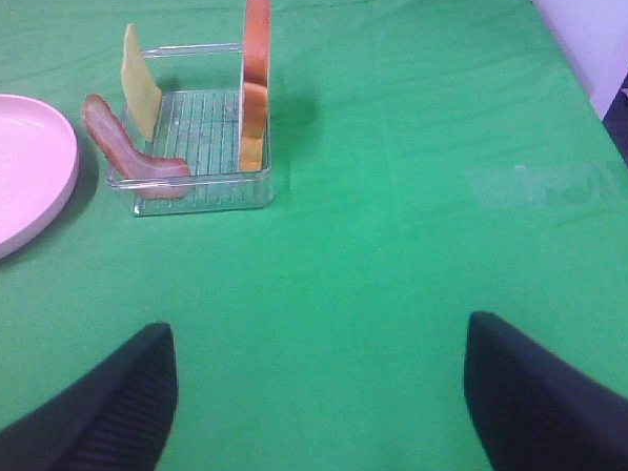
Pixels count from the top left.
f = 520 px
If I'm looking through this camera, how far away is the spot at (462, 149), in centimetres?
49.8 centimetres.
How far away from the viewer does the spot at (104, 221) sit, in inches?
17.8 inches.
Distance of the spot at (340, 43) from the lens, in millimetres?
604 millimetres.
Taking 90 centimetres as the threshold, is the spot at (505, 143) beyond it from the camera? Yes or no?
No.
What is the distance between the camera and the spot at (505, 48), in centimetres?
59.4 centimetres.
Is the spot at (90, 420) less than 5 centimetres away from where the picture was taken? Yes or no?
No.
